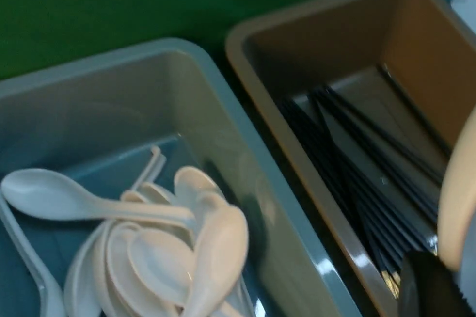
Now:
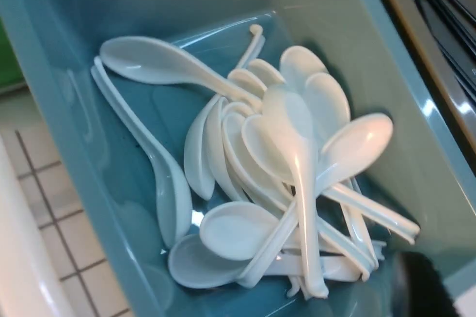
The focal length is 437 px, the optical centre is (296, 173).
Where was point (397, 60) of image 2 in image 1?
[269, 177]
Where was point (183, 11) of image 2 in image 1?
[87, 142]
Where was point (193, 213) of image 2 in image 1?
out of view
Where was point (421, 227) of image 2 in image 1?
out of view
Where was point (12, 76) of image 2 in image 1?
out of view
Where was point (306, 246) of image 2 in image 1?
out of view
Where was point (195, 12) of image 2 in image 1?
[100, 142]
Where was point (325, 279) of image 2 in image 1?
out of view
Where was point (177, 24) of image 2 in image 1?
[83, 154]
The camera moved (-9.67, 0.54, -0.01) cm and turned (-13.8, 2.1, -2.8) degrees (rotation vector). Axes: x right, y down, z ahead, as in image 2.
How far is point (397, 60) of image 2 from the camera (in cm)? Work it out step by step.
Match in image 1: (269, 177)
Lens distortion: small
Corrected for the turn = (269, 177) rotated by (13.8, -2.1, 2.8) degrees = (254, 68)
Parallax in x = 254 - 397 = -143 px
Pixels from centre = 254 - 296 = -42 px
Depth = (focal length * move right - pixels from centre * move ahead) / parallax = (437 * (-9.67) - (-42) * (-0.01)) / (-143) = (-4225.79 - 0.42) / (-143) = -4226.21 / (-143) = 29.6 cm
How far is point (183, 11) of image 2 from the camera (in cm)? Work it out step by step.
Match in image 1: (87, 142)
Lens distortion: small
Corrected for the turn = (87, 142) rotated by (13.8, -2.1, 2.8) degrees = (60, 19)
Parallax in x = 60 - 183 = -123 px
Pixels from centre = 60 - 296 = -236 px
Depth = (focal length * move right - pixels from centre * move ahead) / parallax = (437 * (-9.67) - (-236) * (-0.01)) / (-123) = (-4225.79 - 2.36) / (-123) = -4228.15 / (-123) = 34.4 cm
